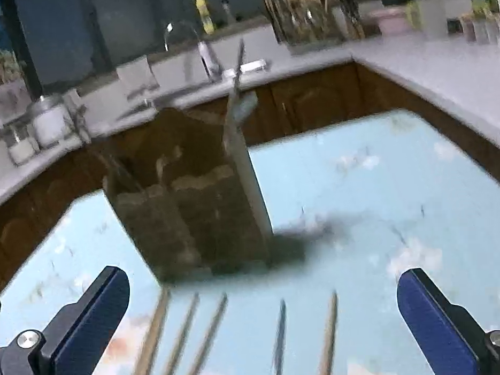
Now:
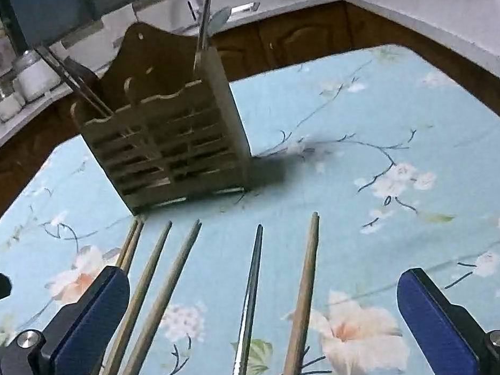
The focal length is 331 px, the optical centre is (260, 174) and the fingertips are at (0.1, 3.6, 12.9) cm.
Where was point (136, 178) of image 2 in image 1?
[164, 251]
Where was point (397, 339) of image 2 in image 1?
out of view
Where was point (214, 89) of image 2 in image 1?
[240, 174]
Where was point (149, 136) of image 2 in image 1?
[178, 214]
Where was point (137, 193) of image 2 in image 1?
[164, 265]
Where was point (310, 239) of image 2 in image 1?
[329, 314]
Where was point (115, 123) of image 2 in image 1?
[146, 200]
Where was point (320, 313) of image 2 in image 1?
out of view
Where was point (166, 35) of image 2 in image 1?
[195, 121]
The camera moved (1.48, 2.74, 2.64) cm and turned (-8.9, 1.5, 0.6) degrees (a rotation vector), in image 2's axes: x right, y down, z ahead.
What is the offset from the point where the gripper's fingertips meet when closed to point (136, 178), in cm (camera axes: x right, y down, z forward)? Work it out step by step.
Same point in image 1: (164, 251)
Lens distortion: too large to triangulate
Estimated depth ≈ 32.3 cm
Right of the camera ≈ -12.8 cm
Down from the camera ≈ 0.4 cm
From the fingertips = (right, down, depth) - fingertips = (-12.8, 0.4, 32.3) - (0.1, 3.6, 12.9) = (-12.9, -3.2, 19.4) cm
Would the fingertips close on that exact spot? no
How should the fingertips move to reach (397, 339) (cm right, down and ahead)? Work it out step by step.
Same point in image 1: out of view, so can't triangulate
Estimated depth ≈ 15.8 cm
Right of the camera ≈ 7.7 cm
Down from the camera ≈ 9.3 cm
From the fingertips = (right, down, depth) - fingertips = (7.7, 9.3, 15.8) - (0.1, 3.6, 12.9) = (7.6, 5.7, 2.9) cm
Would the fingertips close on that exact spot? no
